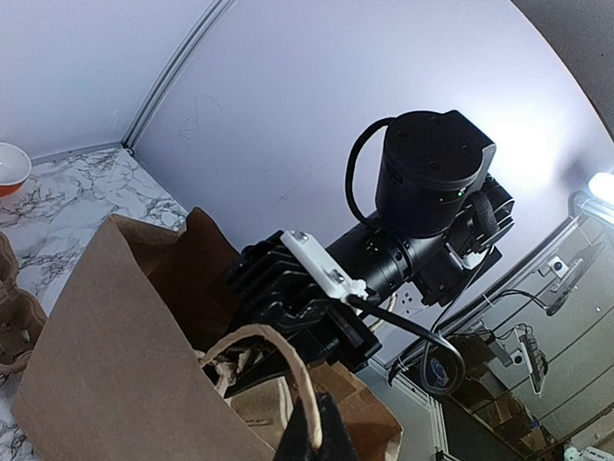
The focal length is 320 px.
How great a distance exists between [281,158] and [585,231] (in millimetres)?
825

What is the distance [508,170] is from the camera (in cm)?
67.3

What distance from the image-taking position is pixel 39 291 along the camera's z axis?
35.6 cm

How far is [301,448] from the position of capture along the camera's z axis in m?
0.06

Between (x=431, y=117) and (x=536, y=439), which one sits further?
(x=536, y=439)

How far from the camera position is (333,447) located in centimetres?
6.3

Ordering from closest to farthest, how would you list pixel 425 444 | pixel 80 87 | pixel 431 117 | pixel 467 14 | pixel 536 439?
pixel 431 117 < pixel 80 87 < pixel 467 14 < pixel 425 444 < pixel 536 439

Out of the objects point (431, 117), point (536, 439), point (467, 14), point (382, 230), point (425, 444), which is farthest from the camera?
point (536, 439)

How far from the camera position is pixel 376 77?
0.66m

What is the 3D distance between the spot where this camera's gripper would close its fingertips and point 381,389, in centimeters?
82.3

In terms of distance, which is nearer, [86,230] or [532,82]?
[86,230]

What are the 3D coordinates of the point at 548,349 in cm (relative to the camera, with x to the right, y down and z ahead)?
(233.1, 111.2, 249.4)

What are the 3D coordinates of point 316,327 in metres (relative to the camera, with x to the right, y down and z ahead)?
(0.002, 0.053, 0.187)

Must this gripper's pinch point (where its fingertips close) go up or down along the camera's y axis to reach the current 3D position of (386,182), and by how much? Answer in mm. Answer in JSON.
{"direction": "up", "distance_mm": 84}

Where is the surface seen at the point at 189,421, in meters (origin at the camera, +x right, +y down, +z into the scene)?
(-0.060, 0.090, 0.133)

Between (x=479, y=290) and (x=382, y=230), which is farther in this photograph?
(x=479, y=290)

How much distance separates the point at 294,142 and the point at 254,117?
11.6 centimetres

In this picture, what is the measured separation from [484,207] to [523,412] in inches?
158.07

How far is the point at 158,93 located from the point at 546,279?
3.758ft

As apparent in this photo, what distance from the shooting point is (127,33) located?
49.4cm

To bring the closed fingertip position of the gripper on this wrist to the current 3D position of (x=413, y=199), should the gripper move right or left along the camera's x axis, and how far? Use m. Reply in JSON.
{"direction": "right", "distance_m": 0.054}

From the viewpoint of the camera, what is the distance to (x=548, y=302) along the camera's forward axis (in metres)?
0.62

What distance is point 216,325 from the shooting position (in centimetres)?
23.2

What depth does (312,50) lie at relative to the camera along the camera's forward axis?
2.183 ft

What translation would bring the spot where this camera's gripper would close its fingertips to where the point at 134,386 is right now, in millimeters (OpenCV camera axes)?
(-94, 25, 47)

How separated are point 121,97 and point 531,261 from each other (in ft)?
3.63

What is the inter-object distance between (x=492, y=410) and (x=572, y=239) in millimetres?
3198
